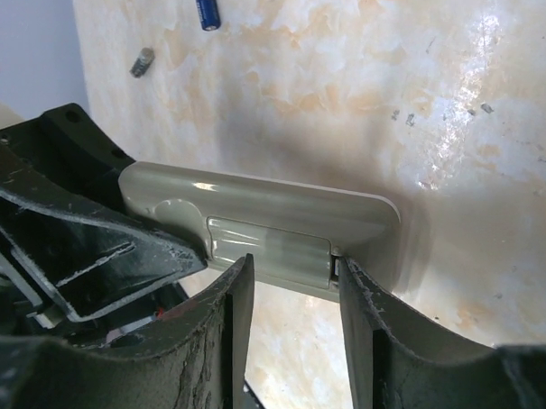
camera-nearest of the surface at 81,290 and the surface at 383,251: surface at 383,251
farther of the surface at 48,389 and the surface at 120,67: surface at 120,67
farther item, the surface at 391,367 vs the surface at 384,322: surface at 384,322
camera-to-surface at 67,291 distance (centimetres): 19.9
